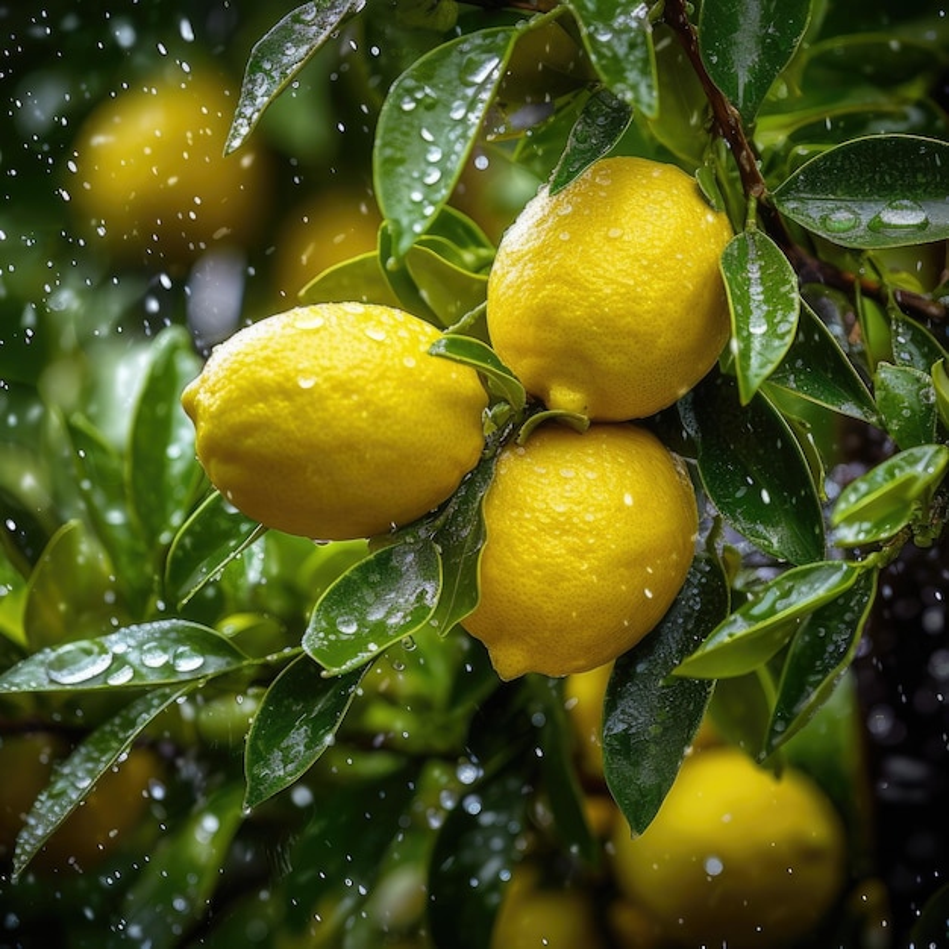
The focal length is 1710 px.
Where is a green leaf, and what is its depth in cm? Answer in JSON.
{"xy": [658, 698], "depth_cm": 52.2}
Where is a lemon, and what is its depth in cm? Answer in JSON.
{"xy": [337, 419], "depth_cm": 46.1}
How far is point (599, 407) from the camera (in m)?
0.490
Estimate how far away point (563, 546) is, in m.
0.478
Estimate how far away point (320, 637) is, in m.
0.465
